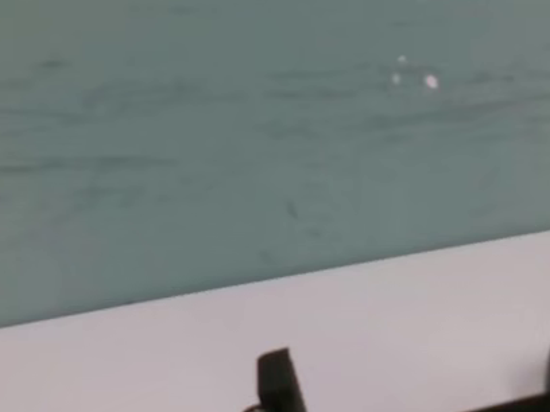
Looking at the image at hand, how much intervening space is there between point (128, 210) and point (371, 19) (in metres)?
0.204

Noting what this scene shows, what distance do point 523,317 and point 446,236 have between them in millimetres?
127

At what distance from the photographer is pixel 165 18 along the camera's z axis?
0.499 m

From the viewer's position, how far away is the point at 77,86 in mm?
495

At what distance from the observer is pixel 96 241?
52.4 centimetres

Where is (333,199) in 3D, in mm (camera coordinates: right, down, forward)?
(41, -4, 563)

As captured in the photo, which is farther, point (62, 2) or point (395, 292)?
point (395, 292)

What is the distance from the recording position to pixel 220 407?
0.404 meters

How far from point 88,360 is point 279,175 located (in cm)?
17.5

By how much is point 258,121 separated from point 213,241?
3.40 inches

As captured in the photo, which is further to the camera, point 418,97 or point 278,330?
point 418,97

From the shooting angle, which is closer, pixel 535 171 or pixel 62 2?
pixel 62 2

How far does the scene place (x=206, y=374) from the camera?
43.6cm

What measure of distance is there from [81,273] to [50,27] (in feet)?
0.518

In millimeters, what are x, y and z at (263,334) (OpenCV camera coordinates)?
(-7, 76, 478)

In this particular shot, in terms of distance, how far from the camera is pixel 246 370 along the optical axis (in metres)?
0.437

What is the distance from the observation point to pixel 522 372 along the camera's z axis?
1.366 feet

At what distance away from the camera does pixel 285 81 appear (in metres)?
0.531

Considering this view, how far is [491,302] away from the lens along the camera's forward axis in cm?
49.9

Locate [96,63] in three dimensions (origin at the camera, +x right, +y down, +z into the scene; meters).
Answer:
(-0.110, -0.087, 0.495)

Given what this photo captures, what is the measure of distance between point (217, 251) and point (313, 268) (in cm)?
7.1

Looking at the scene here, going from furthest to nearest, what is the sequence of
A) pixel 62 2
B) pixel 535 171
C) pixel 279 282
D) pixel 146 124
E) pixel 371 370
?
1. pixel 535 171
2. pixel 279 282
3. pixel 146 124
4. pixel 62 2
5. pixel 371 370

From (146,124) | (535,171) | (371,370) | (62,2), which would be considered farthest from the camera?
(535,171)
